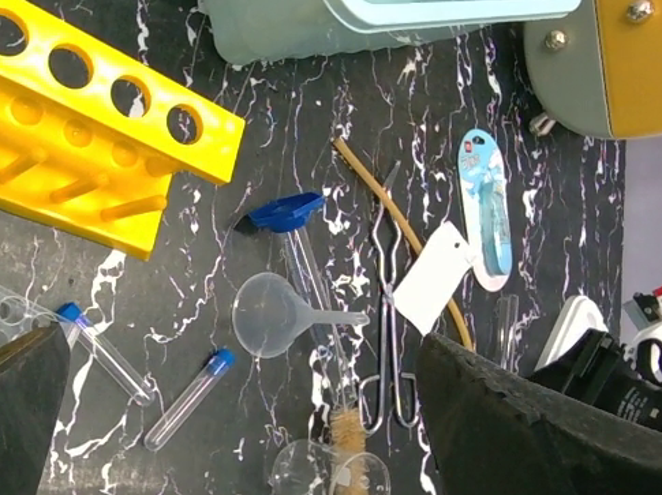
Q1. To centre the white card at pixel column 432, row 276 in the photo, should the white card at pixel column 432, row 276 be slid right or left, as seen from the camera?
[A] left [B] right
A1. A

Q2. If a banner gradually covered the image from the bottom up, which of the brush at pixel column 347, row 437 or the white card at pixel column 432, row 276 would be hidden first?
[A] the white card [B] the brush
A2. B

